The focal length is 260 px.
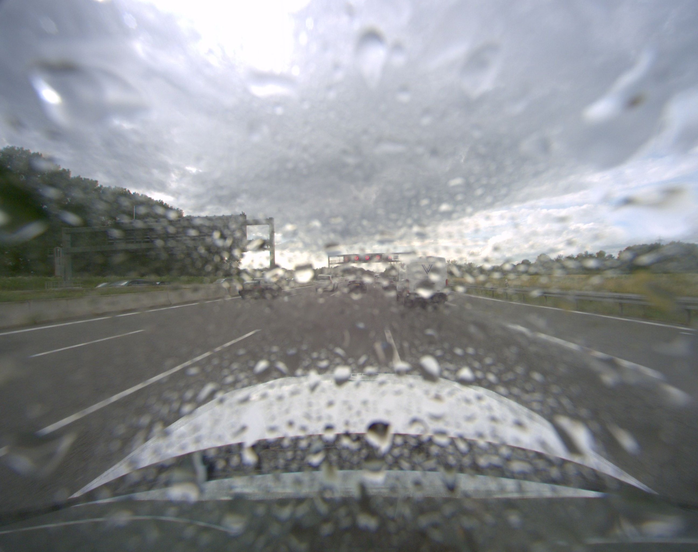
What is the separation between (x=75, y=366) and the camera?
4626 millimetres

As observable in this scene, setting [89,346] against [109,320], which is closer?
[89,346]

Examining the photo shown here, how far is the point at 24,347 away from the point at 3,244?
73.3 metres

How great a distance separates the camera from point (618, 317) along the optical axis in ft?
30.2

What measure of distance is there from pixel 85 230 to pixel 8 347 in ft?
152

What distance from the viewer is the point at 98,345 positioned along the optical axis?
20.5 feet

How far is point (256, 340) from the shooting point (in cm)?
646

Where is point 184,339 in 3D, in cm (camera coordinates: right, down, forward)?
(-435, 164, 672)

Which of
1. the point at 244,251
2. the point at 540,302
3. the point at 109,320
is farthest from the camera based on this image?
the point at 244,251

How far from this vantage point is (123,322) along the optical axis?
30.6 ft

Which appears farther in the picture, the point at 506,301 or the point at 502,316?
the point at 506,301

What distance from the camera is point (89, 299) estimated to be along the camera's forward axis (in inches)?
429

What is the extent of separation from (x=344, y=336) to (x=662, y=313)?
45.7 feet

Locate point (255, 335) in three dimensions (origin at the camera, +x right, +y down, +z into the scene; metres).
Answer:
(-2.65, 1.61, 7.03)

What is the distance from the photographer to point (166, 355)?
5261mm

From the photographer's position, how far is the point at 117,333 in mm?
7337

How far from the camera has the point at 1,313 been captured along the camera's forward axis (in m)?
8.31

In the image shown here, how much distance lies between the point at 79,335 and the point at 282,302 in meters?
9.94

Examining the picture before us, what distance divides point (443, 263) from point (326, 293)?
15673 mm

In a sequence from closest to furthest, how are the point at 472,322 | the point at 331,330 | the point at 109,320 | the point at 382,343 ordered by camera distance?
the point at 382,343, the point at 331,330, the point at 472,322, the point at 109,320

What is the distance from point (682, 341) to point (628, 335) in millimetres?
840

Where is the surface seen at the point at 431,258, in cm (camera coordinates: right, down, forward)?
(341, -67, 1153)

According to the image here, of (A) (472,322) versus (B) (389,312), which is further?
(B) (389,312)
